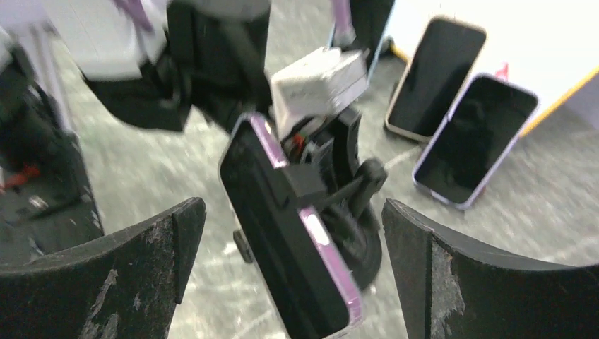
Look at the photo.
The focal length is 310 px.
* **the lavender phone at x=309, y=280 fingertip range:** 52 mm
